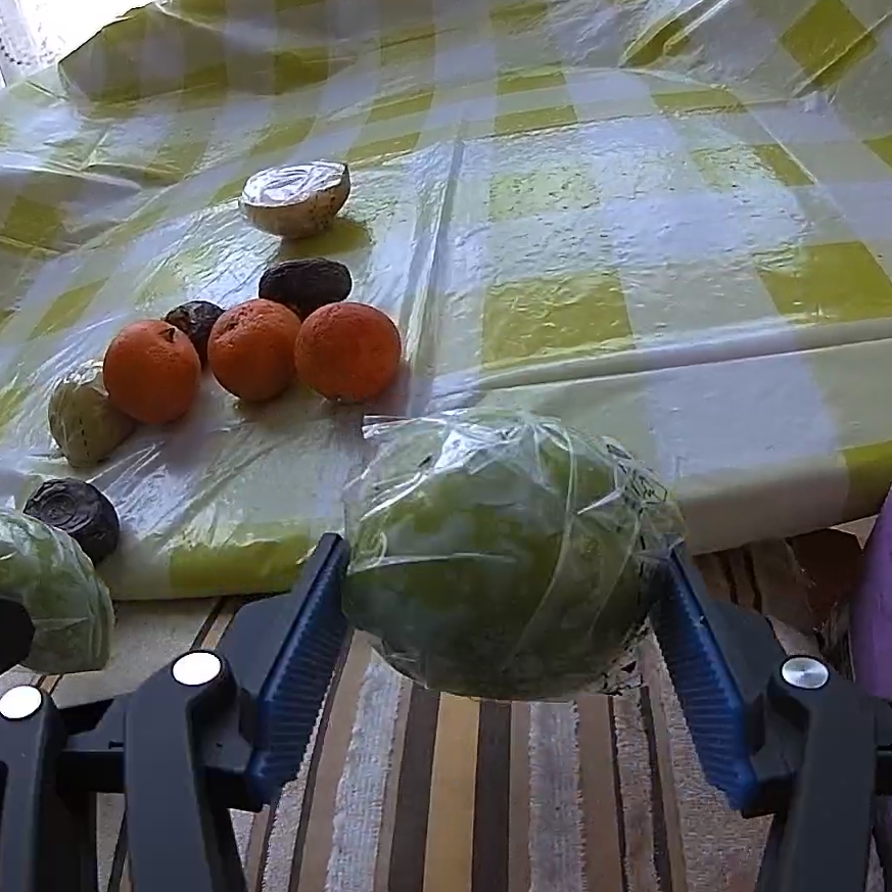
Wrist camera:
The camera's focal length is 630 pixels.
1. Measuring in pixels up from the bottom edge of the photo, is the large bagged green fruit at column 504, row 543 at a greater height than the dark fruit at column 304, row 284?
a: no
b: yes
a
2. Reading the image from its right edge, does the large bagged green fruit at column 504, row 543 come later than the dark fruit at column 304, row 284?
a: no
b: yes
a
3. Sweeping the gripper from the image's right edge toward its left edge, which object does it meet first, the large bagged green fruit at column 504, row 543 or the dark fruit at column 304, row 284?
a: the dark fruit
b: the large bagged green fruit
b
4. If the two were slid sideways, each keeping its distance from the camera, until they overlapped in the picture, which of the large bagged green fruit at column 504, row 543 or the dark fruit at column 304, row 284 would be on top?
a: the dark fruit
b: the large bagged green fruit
b
